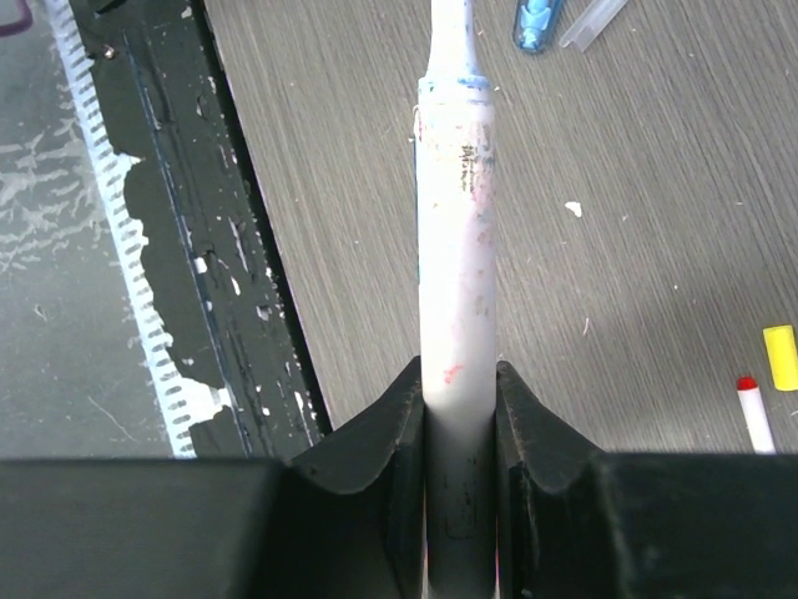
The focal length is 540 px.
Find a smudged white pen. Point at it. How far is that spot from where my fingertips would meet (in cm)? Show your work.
Where the fingertips would meet: at (458, 371), depth ≈ 14.9 cm
Smudged white pen: at (455, 106), depth ≈ 9.0 cm
Ahead = object depth - fingertip depth = 9.0 - 14.9 = -5.9 cm
Right of the fingertips ≈ 0.1 cm
Down from the fingertips ≈ -5.1 cm
Distance = √(ahead² + right² + down²) = √((-5.9)² + 0.1² + (-5.1)²) = 7.8 cm
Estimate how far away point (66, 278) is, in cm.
41.9
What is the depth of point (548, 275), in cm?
30.1
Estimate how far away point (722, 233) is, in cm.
27.1
